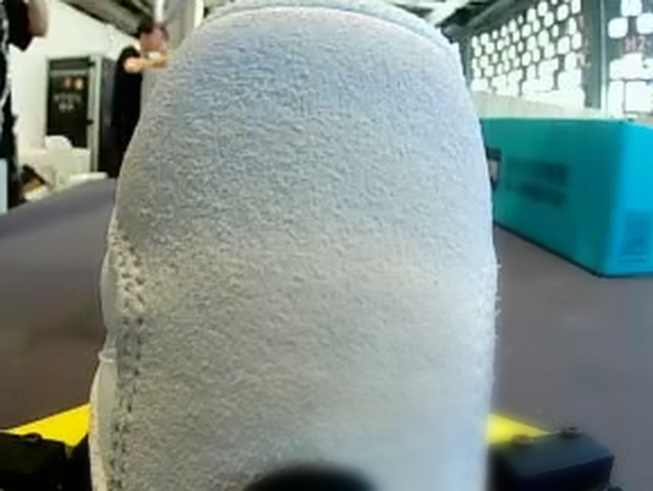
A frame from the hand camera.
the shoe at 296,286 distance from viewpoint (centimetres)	6.2
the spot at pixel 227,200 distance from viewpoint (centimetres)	6.4
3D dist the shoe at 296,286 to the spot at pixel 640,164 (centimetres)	42.3
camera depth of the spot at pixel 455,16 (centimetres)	684.0
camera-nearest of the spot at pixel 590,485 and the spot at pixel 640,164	spot at pixel 590,485
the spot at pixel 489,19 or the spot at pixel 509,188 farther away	spot at pixel 489,19
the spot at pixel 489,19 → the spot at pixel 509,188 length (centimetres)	751.4
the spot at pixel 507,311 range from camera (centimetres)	30.3
